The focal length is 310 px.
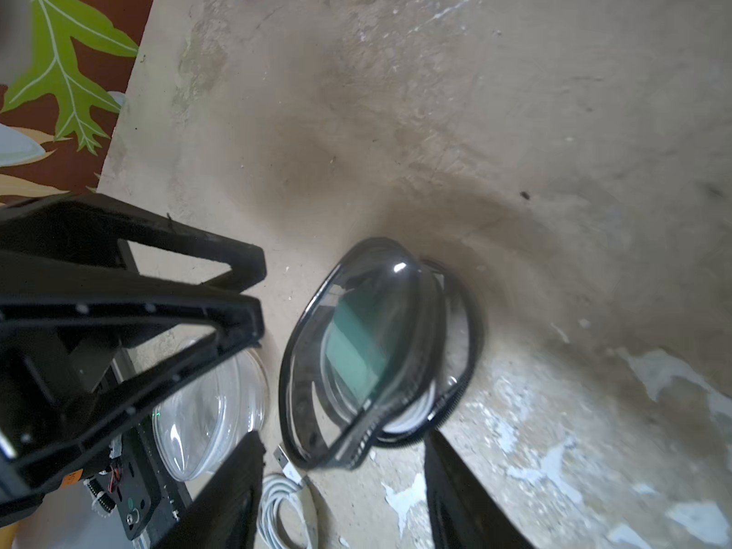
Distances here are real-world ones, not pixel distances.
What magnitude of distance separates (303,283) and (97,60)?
42.5 cm

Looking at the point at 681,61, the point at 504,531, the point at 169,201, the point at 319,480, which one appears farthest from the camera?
the point at 169,201

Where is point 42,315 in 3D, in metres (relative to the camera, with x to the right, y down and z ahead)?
(-0.082, 0.010, 0.071)

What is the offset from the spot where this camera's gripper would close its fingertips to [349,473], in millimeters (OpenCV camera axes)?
(-4, 64, 95)

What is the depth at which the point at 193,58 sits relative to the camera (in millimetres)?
288

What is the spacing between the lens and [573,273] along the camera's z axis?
140 mm

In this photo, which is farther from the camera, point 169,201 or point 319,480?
point 169,201

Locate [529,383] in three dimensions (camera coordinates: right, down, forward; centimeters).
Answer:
(7.3, 4.6, 14.7)

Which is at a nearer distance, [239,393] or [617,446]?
[617,446]

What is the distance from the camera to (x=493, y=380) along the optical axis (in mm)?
153

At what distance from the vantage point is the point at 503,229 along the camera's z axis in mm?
154

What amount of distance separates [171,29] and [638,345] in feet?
1.481

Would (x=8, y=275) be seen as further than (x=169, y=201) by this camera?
No

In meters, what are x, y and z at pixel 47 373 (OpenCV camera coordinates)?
(-0.090, 0.026, 0.079)

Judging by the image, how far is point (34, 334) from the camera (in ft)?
0.252

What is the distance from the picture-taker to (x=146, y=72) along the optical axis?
33.5cm

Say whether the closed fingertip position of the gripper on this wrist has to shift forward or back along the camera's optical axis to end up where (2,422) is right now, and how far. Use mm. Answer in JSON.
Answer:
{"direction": "back", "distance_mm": 23}

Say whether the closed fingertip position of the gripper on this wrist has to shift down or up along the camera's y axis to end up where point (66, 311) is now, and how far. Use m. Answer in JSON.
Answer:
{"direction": "up", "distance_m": 0.041}

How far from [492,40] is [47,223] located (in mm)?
210

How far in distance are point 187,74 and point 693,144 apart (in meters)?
0.372

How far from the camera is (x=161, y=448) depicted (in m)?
0.233

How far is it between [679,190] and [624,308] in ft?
0.148

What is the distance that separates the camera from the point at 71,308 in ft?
0.245

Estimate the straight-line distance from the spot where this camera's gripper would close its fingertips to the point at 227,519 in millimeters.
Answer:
38

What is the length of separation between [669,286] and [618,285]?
0.014 m

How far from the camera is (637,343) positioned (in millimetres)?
130

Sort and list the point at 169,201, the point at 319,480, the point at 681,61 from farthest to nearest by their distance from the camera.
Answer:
the point at 169,201
the point at 319,480
the point at 681,61
